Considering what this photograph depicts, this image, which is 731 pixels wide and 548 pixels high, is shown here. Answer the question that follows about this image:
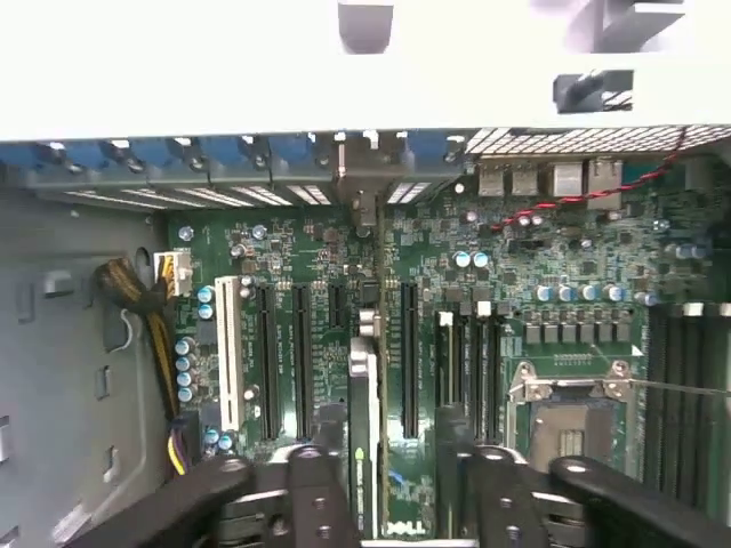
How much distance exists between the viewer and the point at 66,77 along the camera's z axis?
4.05 inches

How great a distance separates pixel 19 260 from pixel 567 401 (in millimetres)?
273

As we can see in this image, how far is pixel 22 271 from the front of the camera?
0.511ft

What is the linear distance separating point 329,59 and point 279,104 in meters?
0.015

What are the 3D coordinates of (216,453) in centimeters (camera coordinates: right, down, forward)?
(-8.6, 10.2, 26.1)

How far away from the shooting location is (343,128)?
104mm

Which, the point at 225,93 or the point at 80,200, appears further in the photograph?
the point at 80,200

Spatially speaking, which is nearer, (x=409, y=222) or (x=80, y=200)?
(x=80, y=200)

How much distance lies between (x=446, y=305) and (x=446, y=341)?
2.3 centimetres

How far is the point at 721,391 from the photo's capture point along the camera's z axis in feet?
0.867

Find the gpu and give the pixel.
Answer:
[362, 434]

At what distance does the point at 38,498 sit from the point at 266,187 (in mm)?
139

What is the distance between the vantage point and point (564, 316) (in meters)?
0.259

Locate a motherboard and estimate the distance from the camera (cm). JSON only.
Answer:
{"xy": [308, 246], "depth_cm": 25.6}

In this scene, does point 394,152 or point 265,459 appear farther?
point 265,459

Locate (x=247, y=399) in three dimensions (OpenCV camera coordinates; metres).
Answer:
(-0.066, 0.067, 0.253)

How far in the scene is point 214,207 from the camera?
24.6 cm

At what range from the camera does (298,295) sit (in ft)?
0.826

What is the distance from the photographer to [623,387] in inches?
10.25
